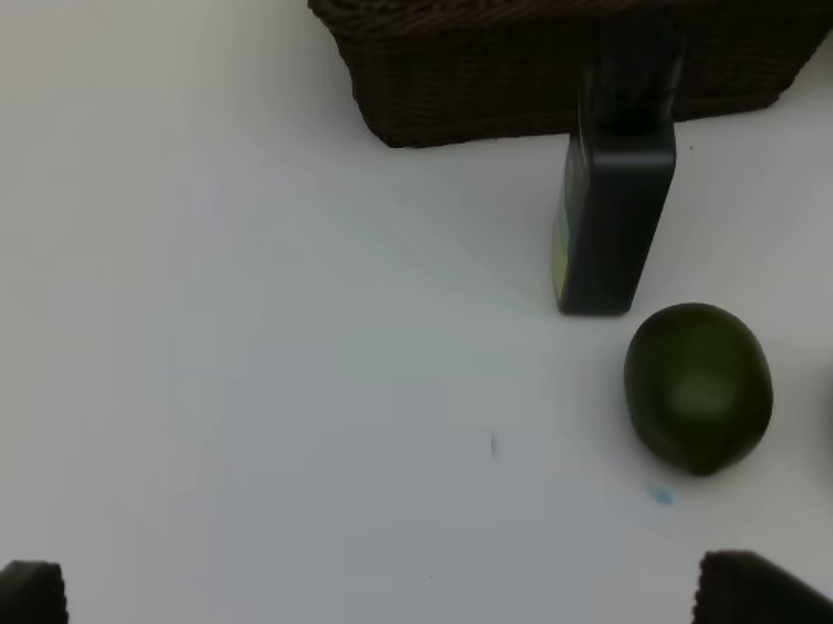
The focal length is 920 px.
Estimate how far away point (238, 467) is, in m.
0.41
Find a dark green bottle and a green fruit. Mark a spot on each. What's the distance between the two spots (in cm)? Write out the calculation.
Dark green bottle: at (621, 160), depth ≈ 36.7 cm
Green fruit: at (696, 377), depth ≈ 37.1 cm
Offset across the image ≈ 9.1 cm
Depth offset = 37.1 - 36.7 = 0.4 cm
Total distance = sqrt(offset across the image^2 + depth offset^2) = sqrt(9.1^2 + 0.4^2) = 9.1 cm
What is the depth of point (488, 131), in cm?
50.9
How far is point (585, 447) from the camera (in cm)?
40.6
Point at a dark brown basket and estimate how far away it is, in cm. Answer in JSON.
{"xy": [447, 64], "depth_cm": 46.0}
